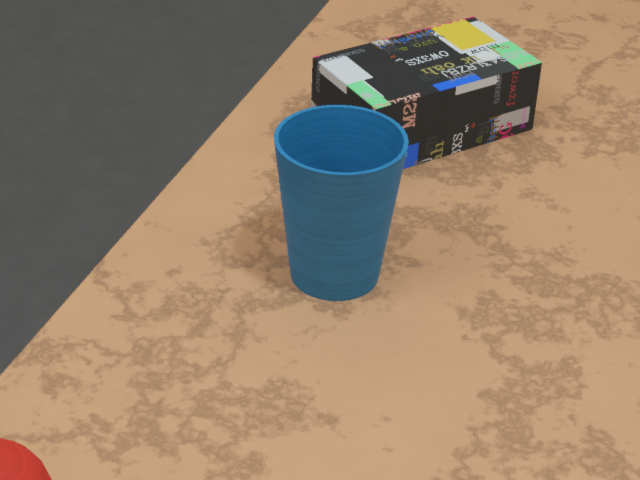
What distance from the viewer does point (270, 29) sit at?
2.958 m

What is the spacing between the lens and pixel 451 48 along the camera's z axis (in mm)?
1123

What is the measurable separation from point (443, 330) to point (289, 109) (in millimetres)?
310

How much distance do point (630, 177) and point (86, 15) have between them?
2083 millimetres

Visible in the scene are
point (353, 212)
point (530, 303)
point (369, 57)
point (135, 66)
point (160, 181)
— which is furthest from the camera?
point (135, 66)

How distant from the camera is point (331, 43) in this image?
1.263 metres

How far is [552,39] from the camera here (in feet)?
4.213

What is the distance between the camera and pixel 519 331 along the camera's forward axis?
0.929m

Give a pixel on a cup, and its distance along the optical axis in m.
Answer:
(338, 204), 0.890 m

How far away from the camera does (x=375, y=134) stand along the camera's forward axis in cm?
94.4

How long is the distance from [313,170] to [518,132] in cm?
31.5

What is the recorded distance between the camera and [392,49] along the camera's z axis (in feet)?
3.670

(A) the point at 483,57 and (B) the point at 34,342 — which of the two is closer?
(B) the point at 34,342

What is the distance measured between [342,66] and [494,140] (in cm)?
14.2

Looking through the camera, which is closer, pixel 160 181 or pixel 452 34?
pixel 452 34

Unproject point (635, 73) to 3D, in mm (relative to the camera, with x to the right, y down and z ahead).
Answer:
(283, -149, 1235)

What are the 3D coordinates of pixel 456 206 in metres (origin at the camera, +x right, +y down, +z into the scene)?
(0.104, -0.026, 1.050)

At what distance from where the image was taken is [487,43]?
113.3 cm
